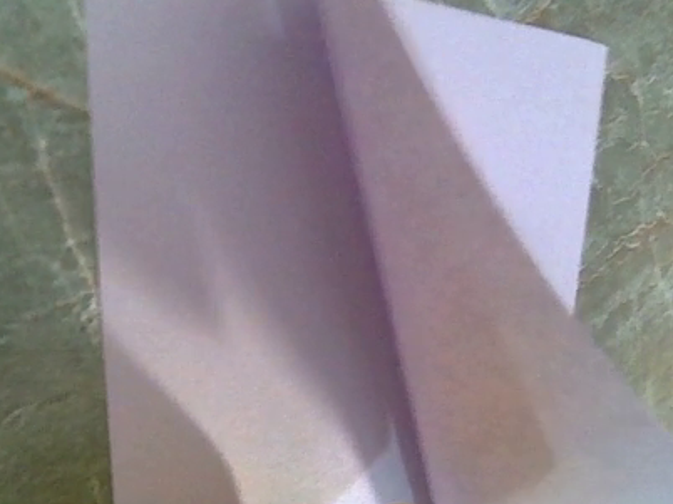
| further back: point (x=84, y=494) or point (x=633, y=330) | point (x=633, y=330) |
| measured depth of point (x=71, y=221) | 2.7 inches |
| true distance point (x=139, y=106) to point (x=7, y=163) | 0.6 inches |
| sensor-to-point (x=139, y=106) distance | 2.9 inches |
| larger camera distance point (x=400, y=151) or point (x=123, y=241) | point (x=400, y=151) |
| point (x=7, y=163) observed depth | 2.5 inches |
